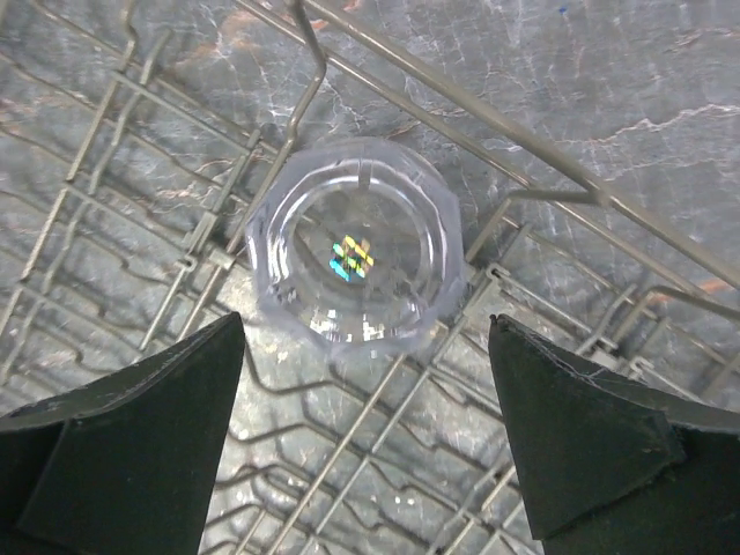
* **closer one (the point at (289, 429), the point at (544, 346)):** the point at (544, 346)
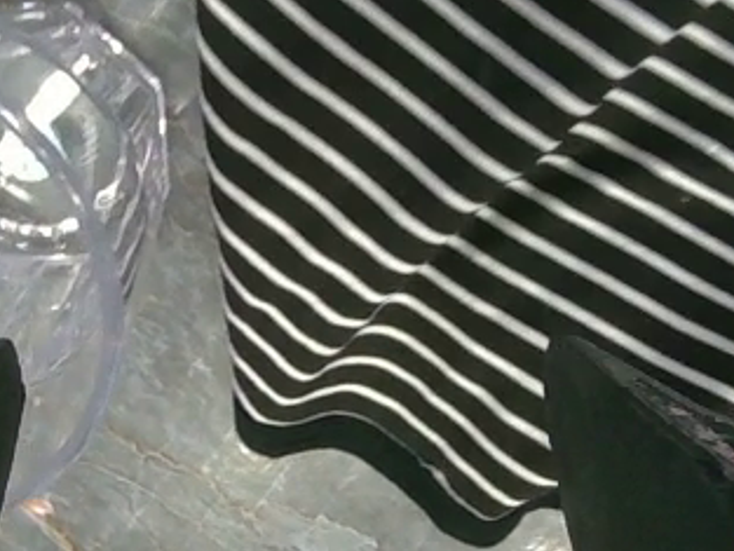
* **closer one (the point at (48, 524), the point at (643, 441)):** the point at (643, 441)
